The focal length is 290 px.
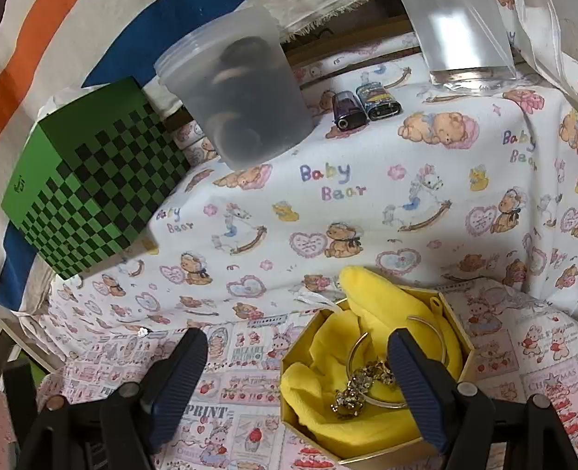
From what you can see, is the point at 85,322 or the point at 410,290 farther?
the point at 85,322

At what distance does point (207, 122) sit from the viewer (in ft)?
0.610

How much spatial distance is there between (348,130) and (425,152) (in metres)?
0.052

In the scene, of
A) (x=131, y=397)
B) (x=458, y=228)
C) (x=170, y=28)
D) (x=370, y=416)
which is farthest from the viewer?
(x=170, y=28)

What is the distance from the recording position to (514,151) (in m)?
0.133

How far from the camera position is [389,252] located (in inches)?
8.02

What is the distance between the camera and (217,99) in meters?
0.170

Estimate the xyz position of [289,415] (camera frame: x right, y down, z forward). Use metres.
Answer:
(-0.001, 0.109, 0.148)

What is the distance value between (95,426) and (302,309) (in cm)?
21.7

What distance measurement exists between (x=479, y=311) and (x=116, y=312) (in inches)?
16.15

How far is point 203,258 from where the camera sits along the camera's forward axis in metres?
0.234

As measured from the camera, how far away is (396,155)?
0.499ft

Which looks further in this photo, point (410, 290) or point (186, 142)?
point (186, 142)

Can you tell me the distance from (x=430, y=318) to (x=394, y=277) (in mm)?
63

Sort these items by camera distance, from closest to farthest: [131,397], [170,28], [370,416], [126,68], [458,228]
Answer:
[131,397] → [370,416] → [458,228] → [170,28] → [126,68]

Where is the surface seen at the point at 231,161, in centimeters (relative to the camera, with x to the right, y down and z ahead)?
(-4.3, -5.5, 20.4)

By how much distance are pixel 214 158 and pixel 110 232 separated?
0.129 meters

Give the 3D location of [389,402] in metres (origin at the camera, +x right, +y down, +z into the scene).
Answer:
(0.062, 0.102, 0.146)

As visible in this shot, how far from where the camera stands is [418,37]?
0.506 feet

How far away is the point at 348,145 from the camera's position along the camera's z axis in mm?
161

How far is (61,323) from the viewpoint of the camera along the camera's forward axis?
1.337ft

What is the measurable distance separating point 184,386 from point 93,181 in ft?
0.590
